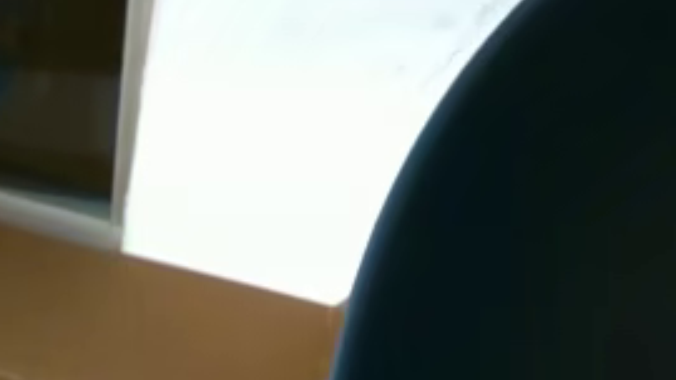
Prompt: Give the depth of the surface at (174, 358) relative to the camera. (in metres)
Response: 1.241 metres.

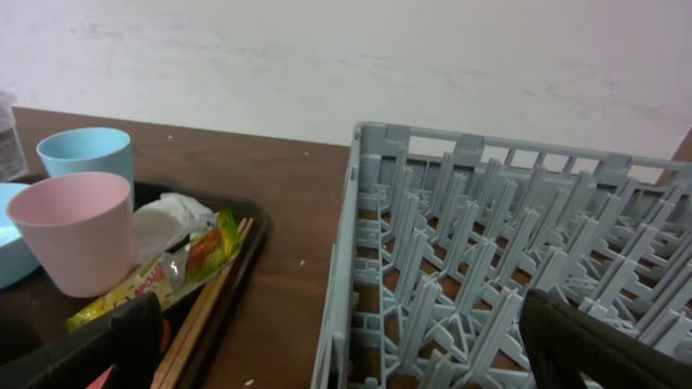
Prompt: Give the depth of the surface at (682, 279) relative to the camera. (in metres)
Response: 0.286 metres.

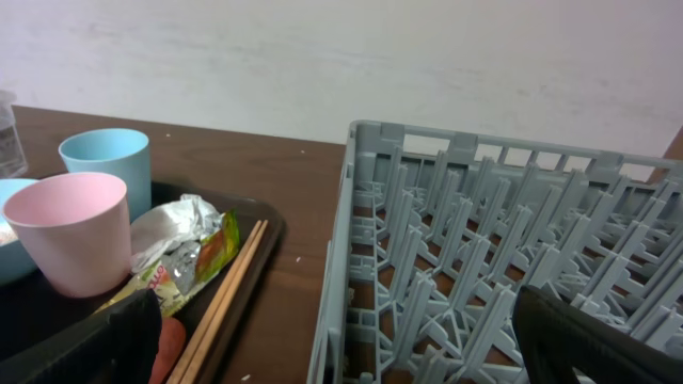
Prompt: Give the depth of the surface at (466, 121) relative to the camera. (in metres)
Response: 0.582 metres.

